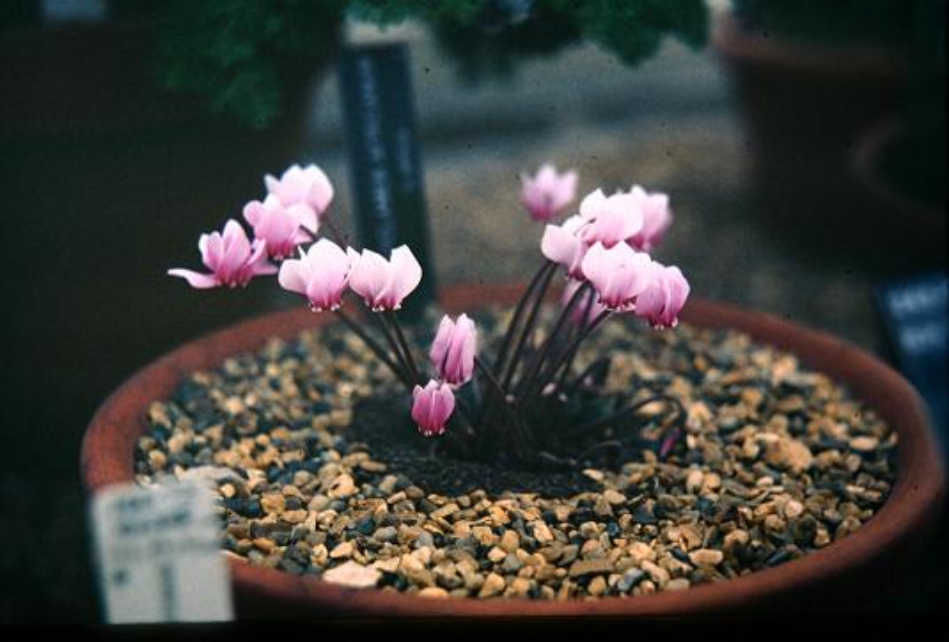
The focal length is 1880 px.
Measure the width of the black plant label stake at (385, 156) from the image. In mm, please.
Approximately 21 mm.
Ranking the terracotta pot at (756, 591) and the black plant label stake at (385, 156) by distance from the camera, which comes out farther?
The black plant label stake.
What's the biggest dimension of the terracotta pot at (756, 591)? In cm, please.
Approximately 20.8 cm.
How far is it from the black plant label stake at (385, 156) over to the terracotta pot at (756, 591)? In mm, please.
Approximately 201 mm.
